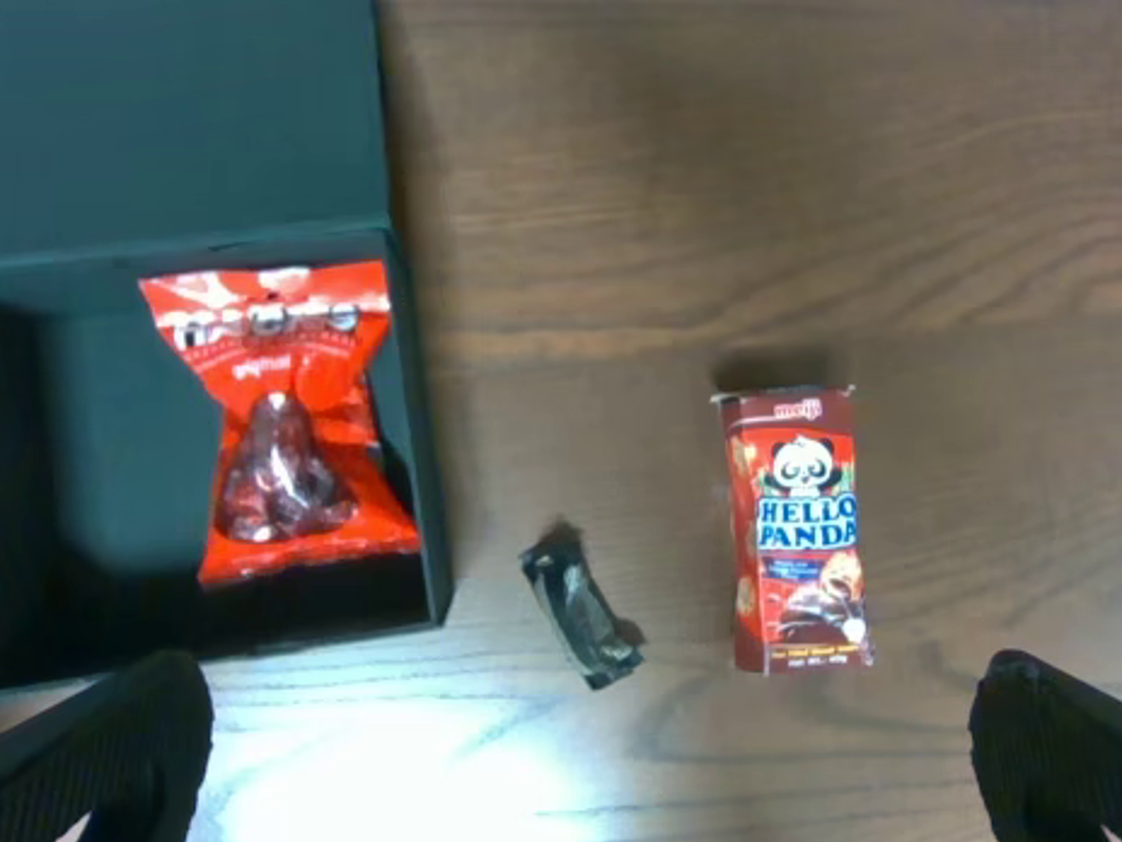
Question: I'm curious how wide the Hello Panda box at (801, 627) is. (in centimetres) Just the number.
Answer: 6.3

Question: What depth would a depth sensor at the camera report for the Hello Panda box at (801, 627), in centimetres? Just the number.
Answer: 39.1

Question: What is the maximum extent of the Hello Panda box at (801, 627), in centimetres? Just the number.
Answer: 13.9

